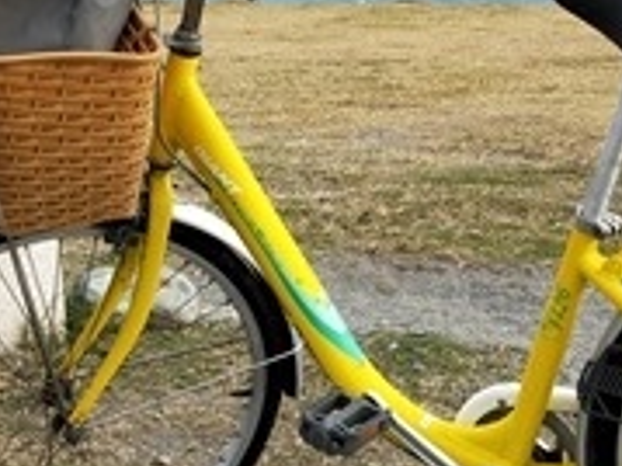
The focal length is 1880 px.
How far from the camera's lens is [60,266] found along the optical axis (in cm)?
414

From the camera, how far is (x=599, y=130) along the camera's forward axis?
1019cm

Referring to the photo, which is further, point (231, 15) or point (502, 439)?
point (231, 15)

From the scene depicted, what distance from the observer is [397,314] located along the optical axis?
562cm

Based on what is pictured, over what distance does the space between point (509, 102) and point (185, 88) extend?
8.76 meters

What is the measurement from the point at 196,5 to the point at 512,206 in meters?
4.29

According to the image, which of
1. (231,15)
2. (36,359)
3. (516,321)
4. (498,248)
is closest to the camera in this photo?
(36,359)

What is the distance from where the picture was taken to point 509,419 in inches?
124

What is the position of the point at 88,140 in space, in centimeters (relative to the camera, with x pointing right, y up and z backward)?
(-35, 15, -299)

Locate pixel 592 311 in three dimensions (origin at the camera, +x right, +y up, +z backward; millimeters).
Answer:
(583, -162, -3884)

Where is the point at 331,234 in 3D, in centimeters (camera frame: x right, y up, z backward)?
(8, -1, -681)

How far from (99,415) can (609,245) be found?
1.34 m

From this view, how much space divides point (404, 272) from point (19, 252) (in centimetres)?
291

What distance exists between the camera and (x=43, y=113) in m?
2.94

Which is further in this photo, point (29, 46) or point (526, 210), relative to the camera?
point (526, 210)

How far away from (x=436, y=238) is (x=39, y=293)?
296 cm

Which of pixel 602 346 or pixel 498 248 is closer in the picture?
pixel 602 346

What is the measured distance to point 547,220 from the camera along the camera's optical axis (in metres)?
7.07

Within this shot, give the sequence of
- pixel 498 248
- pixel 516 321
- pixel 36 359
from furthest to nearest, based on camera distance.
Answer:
pixel 498 248 > pixel 516 321 > pixel 36 359

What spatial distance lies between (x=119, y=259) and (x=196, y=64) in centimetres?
43

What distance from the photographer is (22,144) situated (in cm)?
295

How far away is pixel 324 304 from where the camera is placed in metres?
3.36

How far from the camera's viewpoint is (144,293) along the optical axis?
344cm
